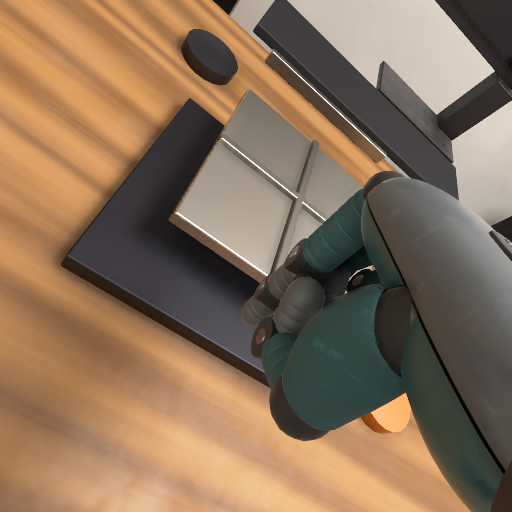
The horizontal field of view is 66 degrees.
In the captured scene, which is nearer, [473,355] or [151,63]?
[473,355]

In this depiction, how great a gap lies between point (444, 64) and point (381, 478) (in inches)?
63.95

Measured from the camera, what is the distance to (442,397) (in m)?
0.075

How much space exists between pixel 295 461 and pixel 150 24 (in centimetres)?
46.1

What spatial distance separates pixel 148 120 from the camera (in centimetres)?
37.4

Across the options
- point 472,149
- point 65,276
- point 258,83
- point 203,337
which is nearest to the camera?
point 65,276

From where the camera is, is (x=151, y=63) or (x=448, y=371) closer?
(x=448, y=371)

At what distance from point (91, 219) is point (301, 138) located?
211 millimetres

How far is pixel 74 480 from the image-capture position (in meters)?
0.224

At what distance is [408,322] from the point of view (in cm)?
9.1

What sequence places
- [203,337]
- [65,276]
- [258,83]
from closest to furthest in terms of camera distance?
1. [65,276]
2. [203,337]
3. [258,83]

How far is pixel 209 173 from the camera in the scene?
0.958 feet

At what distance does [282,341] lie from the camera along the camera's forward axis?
0.145 m

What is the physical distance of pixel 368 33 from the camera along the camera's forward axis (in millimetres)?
1518

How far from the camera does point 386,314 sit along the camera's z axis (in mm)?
95

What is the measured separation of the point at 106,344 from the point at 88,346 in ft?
0.038

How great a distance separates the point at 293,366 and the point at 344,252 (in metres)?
0.056

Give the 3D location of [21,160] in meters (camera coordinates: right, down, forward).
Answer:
(-0.169, -0.069, 0.285)

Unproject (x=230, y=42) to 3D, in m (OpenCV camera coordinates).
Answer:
(-0.034, -0.281, 0.519)

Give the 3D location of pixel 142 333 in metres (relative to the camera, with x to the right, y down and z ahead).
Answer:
(-0.081, 0.056, 0.283)

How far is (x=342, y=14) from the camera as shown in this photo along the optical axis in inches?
58.84

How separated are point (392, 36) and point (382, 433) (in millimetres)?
1563

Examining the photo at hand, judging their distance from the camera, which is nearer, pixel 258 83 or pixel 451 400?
pixel 451 400
